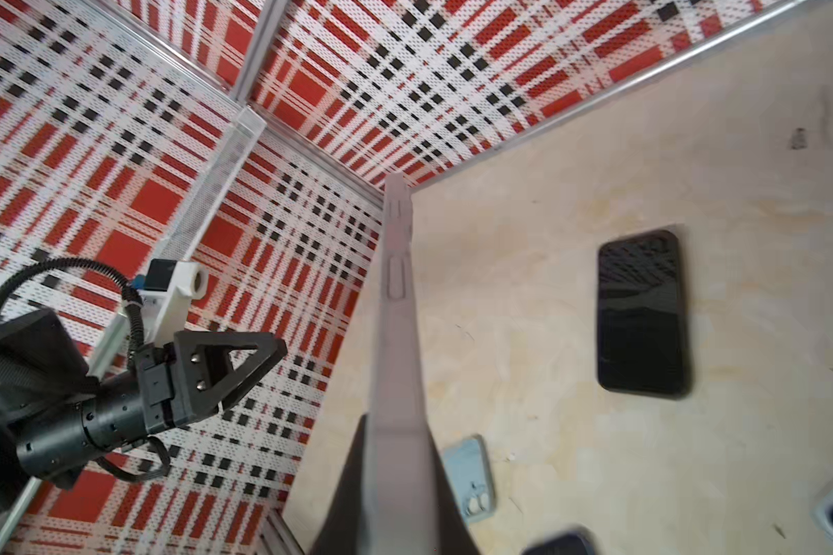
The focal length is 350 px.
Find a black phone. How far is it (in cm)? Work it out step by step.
Location: (642, 341)
Edge pixels: (643, 234), (643, 394)
Size in the image = 394 - 234 = 160 px
Physical size ~ 14.7 cm
Distance from the camera = focal length * physical size / size in the image = 350 * 14.7 / 160 = 32.2 cm
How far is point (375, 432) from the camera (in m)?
0.068
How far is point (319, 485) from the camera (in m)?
0.640
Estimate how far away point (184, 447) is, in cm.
67.5
